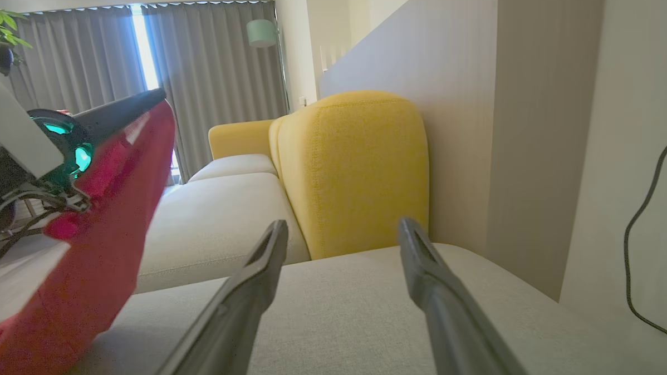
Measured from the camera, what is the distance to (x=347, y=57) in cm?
122.9

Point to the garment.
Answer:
[106,234]

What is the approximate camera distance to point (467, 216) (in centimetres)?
57.9

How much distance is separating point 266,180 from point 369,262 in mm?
1019

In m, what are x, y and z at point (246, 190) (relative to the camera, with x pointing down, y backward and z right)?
(0.012, -1.173, -0.366)

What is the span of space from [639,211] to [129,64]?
14.036 ft

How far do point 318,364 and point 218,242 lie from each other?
49.4 cm

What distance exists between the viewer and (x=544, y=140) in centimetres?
52.6

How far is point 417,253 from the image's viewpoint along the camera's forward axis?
87 mm

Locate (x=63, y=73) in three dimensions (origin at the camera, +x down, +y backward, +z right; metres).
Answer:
(-1.286, -3.085, -3.042)

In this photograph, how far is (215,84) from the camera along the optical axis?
11.420 ft

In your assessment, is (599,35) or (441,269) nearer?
(441,269)

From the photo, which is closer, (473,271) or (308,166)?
(473,271)

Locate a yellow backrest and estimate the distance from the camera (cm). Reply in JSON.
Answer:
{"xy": [356, 167], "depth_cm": 60.7}

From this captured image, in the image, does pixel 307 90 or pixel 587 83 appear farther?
pixel 307 90

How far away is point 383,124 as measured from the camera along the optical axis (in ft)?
1.991

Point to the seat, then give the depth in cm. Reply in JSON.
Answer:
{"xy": [347, 295], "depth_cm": 37.6}

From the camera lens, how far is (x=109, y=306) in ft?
0.981

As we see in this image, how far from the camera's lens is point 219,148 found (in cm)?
284.7

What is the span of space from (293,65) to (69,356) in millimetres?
2824
